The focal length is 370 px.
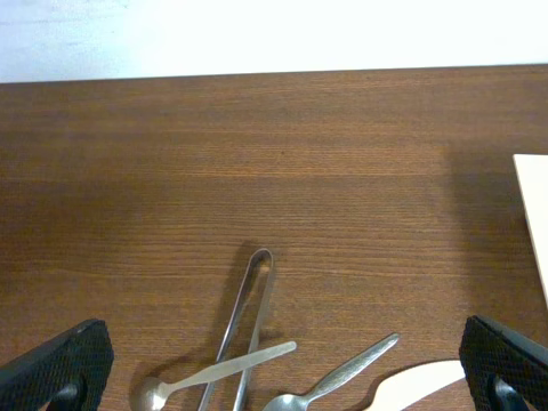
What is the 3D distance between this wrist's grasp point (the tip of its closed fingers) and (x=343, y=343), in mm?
224

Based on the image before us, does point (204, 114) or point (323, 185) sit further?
point (204, 114)

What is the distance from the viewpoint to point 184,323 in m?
0.318

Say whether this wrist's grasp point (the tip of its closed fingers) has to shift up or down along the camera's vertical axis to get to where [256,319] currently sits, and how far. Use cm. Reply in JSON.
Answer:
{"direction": "down", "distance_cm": 6.2}

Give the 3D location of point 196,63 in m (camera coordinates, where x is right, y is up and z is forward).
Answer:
(-0.091, 0.169, 0.445)

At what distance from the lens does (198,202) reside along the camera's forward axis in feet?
1.226

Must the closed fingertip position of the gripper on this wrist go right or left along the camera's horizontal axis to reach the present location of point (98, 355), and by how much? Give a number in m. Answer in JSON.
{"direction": "left", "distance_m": 0.046}

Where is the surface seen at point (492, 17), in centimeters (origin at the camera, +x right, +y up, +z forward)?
(22.6, 19.4, 37.1)

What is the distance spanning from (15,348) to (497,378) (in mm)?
373

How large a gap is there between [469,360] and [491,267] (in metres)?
0.265

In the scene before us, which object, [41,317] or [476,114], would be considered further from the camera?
[476,114]

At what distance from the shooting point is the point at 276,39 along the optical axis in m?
0.410

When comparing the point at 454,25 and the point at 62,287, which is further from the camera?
the point at 454,25

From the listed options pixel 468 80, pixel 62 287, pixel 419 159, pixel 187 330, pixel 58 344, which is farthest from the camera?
pixel 468 80

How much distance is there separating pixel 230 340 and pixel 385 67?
0.347 meters

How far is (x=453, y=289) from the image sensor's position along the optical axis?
0.309 m

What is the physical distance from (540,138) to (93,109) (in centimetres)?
50.0

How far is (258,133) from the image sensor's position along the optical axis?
0.407 m

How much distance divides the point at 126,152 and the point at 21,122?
149mm

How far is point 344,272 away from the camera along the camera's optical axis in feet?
1.068

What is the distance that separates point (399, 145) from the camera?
38.3 cm

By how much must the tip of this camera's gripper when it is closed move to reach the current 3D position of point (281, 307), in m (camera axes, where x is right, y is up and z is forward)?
(0.004, -0.053, 0.221)

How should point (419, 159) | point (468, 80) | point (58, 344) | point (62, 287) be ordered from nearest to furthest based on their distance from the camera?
point (58, 344)
point (62, 287)
point (419, 159)
point (468, 80)

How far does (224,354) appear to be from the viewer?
0.995 feet

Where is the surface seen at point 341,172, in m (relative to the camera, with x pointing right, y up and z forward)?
(0.069, 0.033, 0.374)

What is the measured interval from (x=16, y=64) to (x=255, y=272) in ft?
1.303

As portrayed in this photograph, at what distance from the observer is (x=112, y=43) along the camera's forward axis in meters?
0.426
